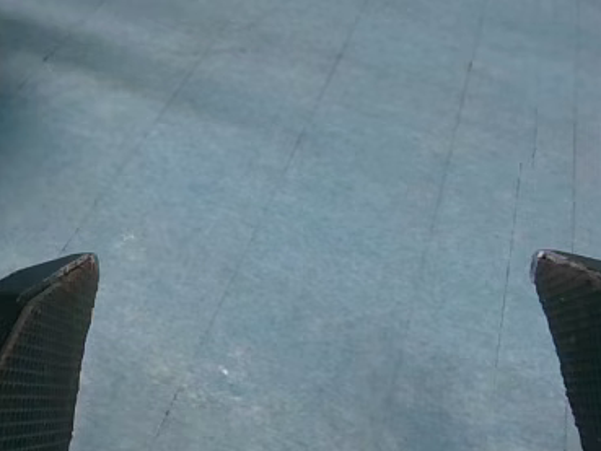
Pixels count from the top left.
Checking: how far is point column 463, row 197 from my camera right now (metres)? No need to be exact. 0.17 meters
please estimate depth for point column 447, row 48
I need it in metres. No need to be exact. 0.21 meters
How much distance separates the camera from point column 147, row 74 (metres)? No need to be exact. 0.18 meters
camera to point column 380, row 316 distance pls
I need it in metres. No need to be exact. 0.14 meters
